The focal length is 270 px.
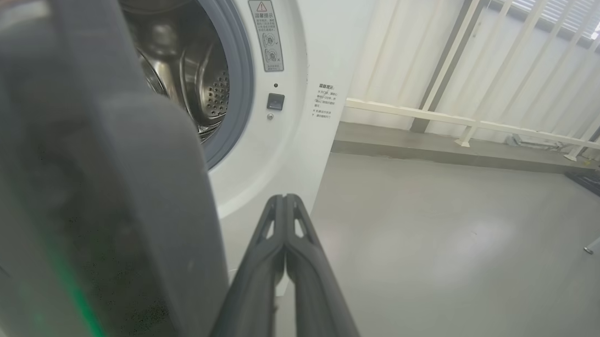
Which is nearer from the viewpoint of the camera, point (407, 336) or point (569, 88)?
point (407, 336)

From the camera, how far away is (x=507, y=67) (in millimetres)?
1211

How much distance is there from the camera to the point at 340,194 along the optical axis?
0.949 meters

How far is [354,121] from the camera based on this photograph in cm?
140.3

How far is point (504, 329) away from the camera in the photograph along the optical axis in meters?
0.639

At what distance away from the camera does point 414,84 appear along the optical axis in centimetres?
126.3

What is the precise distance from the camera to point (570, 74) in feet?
4.228

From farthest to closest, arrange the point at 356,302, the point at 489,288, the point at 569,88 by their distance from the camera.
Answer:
the point at 569,88, the point at 489,288, the point at 356,302

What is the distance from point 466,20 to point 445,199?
0.744 m

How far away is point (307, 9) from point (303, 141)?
157 millimetres

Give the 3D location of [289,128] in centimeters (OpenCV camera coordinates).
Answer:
(-1.3, -5.2, 35.8)

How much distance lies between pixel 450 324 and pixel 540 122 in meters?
1.393

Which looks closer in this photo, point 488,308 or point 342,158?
point 488,308

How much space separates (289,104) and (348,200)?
0.642m

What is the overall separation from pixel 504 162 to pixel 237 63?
154.9 centimetres

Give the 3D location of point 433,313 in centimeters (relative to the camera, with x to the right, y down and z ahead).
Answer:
(30.3, 33.0, 63.9)

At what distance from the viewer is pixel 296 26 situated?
283mm

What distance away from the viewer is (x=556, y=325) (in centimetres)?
67.5

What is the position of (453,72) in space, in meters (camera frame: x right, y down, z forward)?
(0.704, -0.442, 1.239)

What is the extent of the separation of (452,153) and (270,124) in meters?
1.246

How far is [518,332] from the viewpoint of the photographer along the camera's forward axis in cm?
63.8

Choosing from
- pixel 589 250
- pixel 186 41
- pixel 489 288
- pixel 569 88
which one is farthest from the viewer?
pixel 569 88

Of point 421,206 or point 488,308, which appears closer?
point 488,308
